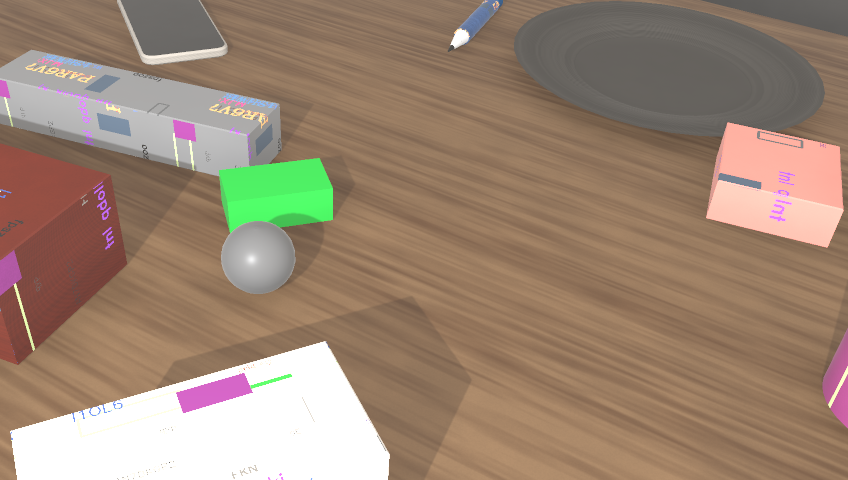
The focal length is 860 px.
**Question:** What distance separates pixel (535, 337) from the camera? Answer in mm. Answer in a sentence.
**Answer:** I'd say 460mm.

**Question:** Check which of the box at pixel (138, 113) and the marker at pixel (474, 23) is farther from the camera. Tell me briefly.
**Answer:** The marker.

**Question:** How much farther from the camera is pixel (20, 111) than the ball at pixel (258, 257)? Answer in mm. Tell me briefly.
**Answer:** Around 138mm, I think.

